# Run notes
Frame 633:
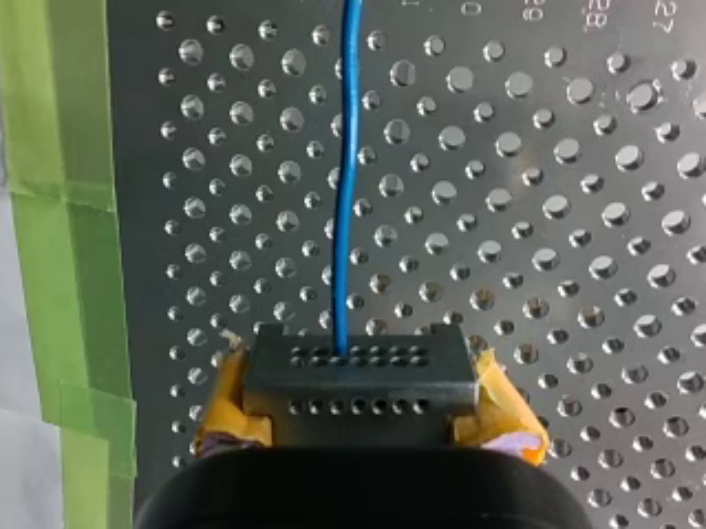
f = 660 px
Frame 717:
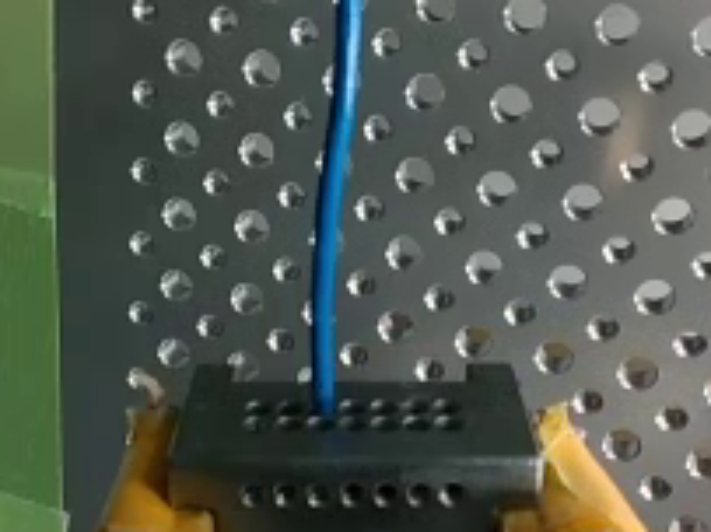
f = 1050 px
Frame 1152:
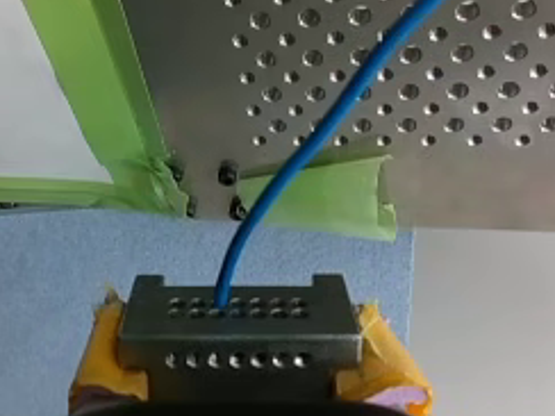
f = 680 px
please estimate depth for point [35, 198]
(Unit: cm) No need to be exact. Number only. 42
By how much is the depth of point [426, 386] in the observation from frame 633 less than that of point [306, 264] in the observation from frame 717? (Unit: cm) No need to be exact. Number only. 16
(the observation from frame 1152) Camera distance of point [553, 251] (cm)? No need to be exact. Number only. 48
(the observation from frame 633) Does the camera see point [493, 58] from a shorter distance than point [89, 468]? Yes.
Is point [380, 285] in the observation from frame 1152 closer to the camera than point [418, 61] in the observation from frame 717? No.
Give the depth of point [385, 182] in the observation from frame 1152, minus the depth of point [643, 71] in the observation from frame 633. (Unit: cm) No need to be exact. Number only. 14
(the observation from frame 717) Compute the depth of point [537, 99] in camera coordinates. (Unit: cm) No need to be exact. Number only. 24
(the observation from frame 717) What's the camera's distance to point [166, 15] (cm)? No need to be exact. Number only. 26
